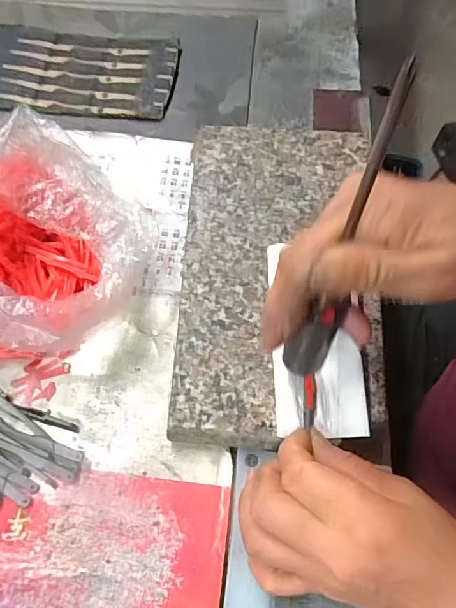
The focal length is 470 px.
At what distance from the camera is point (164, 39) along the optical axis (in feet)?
1.511

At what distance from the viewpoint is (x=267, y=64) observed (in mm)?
459

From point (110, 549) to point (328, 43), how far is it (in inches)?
18.40

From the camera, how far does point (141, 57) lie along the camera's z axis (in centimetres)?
45.0

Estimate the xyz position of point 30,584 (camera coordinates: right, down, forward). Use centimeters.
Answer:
(-11.4, 16.2, 25.3)

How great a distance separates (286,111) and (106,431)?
0.310 metres

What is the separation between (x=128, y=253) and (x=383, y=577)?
234mm

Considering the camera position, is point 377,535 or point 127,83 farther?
point 127,83

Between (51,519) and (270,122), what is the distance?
0.355 meters

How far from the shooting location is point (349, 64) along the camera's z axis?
457mm

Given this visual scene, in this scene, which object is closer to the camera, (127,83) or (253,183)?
(253,183)

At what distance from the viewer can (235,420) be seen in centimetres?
28.0

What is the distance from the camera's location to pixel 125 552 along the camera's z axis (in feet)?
0.865

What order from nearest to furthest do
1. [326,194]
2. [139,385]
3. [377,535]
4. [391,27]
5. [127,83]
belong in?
1. [377,535]
2. [139,385]
3. [326,194]
4. [127,83]
5. [391,27]

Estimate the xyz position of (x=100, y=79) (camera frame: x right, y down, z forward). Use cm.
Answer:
(-11.4, -19.7, 43.8)

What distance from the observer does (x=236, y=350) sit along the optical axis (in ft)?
0.988

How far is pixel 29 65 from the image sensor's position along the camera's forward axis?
44.1cm

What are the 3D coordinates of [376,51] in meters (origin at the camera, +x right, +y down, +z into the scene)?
(0.451, -0.765, 1.577)

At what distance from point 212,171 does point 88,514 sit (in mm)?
254

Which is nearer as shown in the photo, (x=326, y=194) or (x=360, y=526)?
(x=360, y=526)

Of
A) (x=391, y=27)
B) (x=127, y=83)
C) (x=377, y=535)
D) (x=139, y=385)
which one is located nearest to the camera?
(x=377, y=535)

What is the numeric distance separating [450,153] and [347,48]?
0.227 metres

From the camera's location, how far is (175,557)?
264mm
